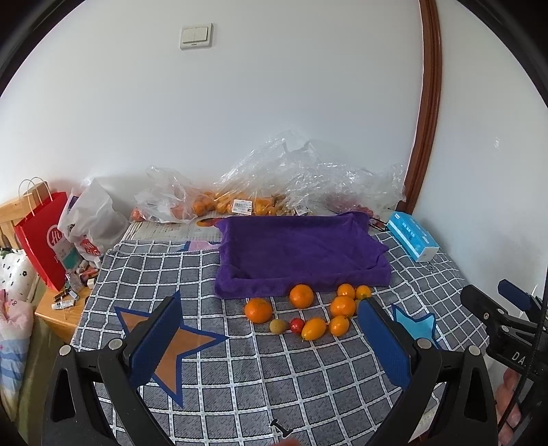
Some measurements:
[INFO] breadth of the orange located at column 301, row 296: 3.9 centimeters
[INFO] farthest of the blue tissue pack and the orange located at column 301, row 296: The blue tissue pack
